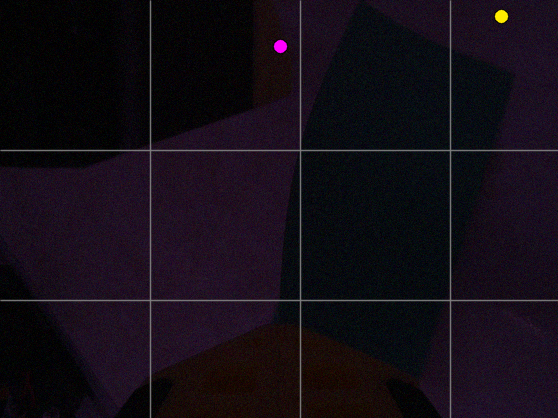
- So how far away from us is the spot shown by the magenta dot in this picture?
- 9.0 centimeters
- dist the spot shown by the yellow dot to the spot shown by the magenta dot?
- 18.2 centimeters
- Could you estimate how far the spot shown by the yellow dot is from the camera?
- 19.7 centimeters
